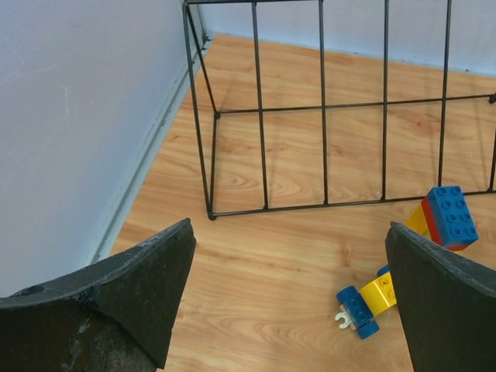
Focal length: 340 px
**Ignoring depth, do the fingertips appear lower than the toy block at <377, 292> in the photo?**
no

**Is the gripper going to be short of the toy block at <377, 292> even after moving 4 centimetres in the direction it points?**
yes

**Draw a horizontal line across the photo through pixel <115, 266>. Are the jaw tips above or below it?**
above

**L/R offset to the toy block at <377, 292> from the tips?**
right 0.092 metres

